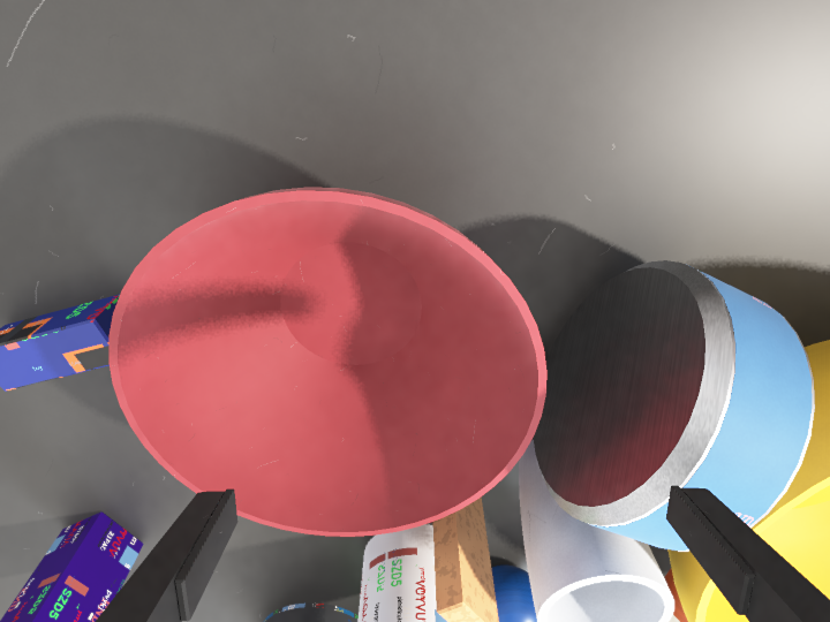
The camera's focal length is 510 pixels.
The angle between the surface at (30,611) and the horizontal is 90°.
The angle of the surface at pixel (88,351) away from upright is 90°.
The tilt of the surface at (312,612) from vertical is 4°.
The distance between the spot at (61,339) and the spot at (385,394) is 12 centimetres.
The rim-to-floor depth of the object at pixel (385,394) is 5 centimetres.
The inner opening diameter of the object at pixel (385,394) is 12 centimetres.
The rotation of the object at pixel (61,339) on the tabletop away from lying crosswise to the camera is 16°.
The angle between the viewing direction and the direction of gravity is 30°.
